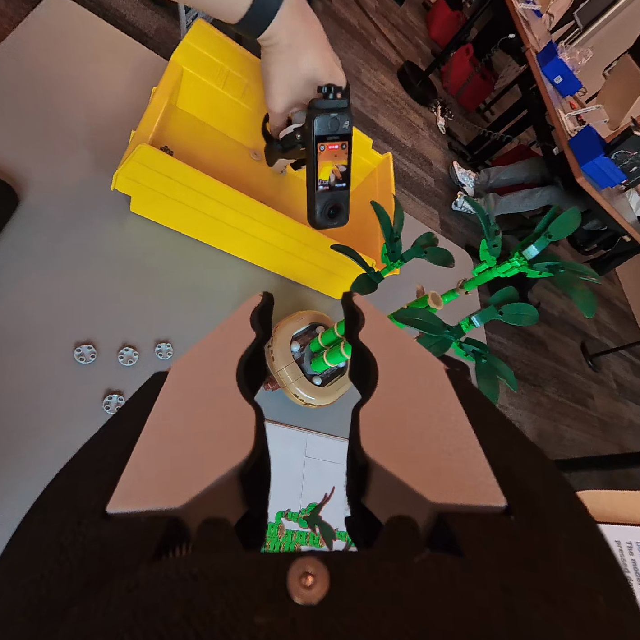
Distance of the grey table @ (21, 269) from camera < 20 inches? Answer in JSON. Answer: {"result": true}
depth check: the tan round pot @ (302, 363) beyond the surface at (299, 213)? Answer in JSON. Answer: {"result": false}
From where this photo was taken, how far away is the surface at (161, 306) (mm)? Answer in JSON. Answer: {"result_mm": 348}
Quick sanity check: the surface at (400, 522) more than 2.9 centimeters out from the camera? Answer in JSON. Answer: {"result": true}
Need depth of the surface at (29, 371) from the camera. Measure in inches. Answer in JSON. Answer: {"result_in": 10.6}
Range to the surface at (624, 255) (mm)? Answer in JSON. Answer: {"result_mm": 2469}
